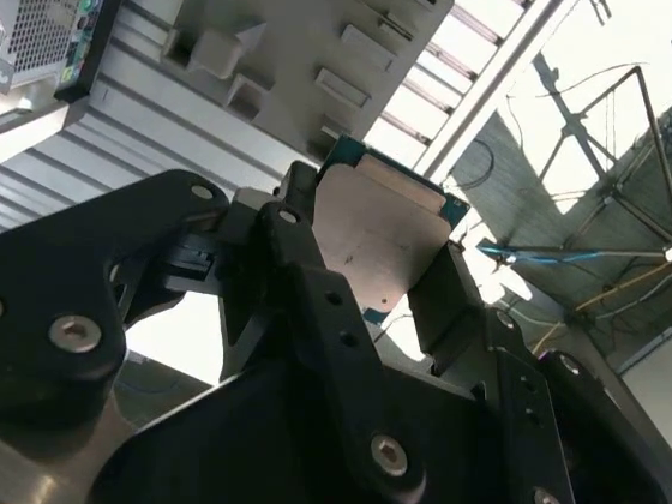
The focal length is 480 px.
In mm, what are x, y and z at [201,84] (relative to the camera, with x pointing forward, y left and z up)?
(483, 138, 172)

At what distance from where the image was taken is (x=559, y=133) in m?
1.335

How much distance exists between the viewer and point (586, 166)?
1.375m

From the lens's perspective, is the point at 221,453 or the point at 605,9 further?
the point at 605,9

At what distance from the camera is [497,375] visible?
3.58 inches

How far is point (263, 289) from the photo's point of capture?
97mm

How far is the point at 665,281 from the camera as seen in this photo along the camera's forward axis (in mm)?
1552

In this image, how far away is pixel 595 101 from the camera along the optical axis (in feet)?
4.220

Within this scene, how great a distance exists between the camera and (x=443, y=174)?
529 millimetres

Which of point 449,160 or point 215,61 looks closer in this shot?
point 215,61

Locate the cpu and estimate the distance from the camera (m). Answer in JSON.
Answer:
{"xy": [378, 217], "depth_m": 0.137}

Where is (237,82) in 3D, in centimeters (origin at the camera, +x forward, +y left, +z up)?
(44.2, 9.3, 15.9)

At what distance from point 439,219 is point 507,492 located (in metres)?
0.083

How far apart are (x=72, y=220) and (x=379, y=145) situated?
459mm

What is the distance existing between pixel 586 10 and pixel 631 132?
1.221 feet

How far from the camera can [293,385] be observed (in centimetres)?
7.6

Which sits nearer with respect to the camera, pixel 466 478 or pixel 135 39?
pixel 466 478

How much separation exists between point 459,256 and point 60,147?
20.84 inches
